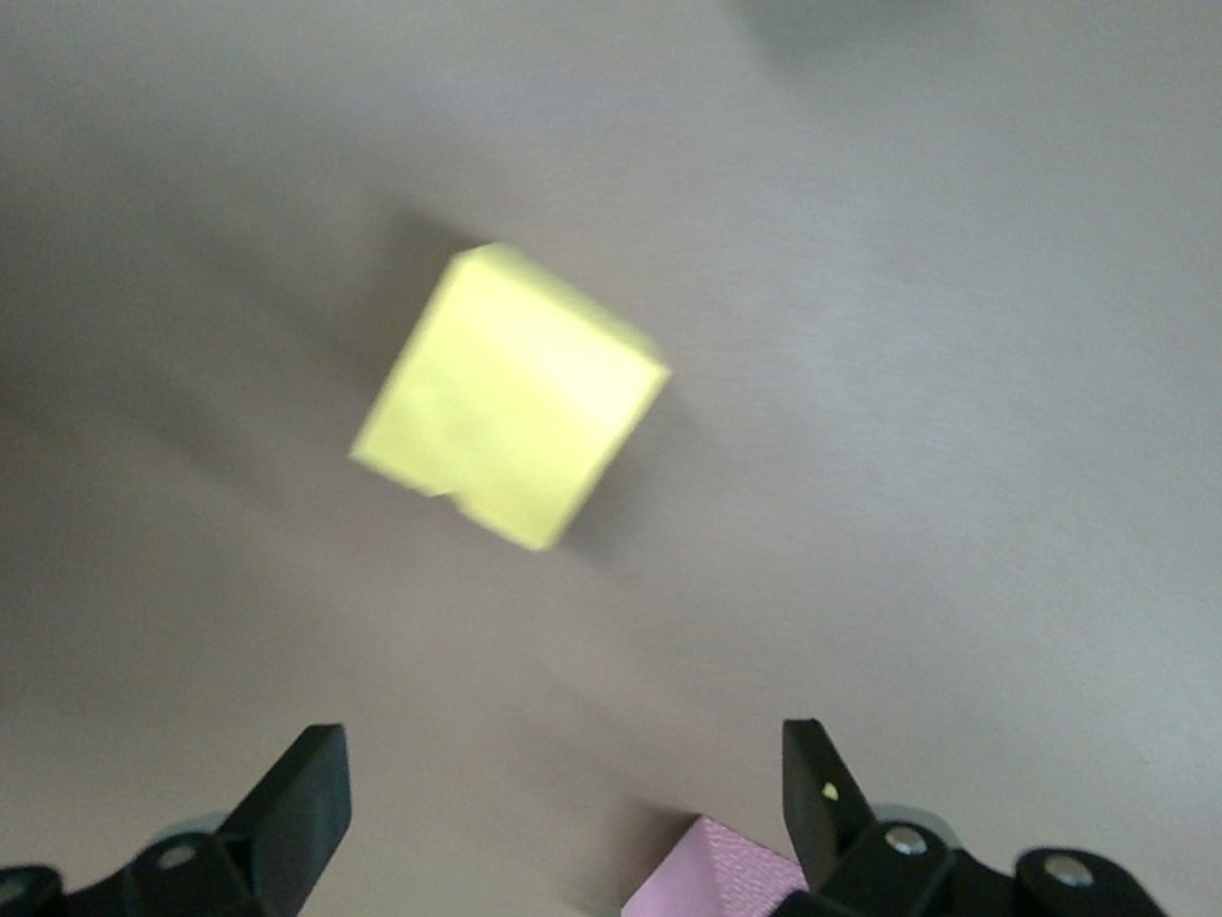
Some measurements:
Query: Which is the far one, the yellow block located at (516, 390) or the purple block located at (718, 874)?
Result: the purple block
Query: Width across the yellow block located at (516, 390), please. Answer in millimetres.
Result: 58 millimetres
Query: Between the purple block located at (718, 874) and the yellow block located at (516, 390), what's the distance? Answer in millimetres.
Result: 213 millimetres
